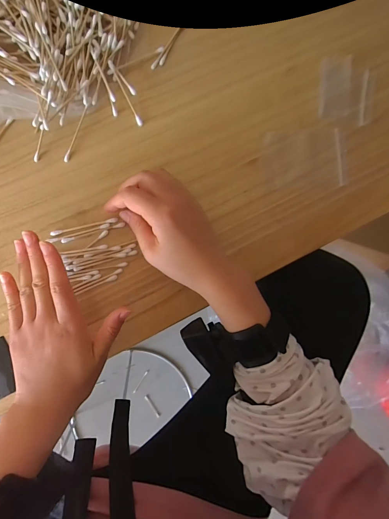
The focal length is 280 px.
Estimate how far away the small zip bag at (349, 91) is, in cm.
32.9
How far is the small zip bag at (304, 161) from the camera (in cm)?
32.8
